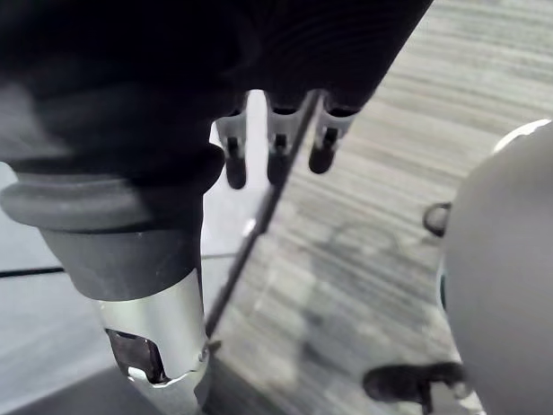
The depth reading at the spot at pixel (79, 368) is 39 cm.
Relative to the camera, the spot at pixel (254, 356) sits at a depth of 67 cm.
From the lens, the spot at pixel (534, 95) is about 48 cm away.
